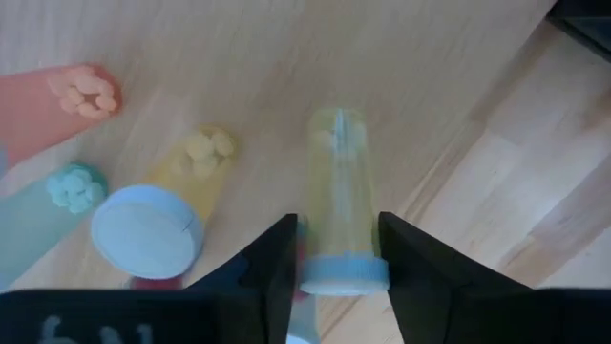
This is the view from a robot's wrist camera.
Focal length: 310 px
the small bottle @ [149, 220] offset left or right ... 0.05 metres to the left
